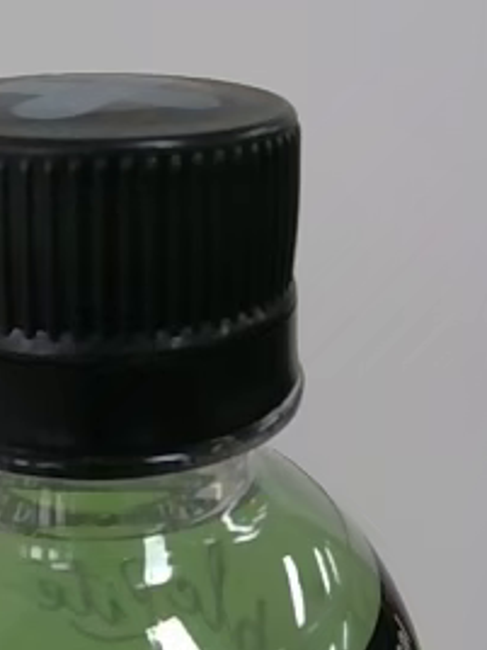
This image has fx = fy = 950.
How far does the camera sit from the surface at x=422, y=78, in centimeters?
Looks like 36.2cm.
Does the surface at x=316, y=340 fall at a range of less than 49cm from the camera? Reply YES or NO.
YES
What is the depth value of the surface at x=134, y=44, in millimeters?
Around 259mm.
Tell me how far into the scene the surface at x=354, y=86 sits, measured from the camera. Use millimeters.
Its depth is about 334mm.
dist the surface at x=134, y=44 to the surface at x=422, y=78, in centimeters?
It's about 13.9cm.
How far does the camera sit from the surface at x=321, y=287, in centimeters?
I'd estimate 33.7cm.
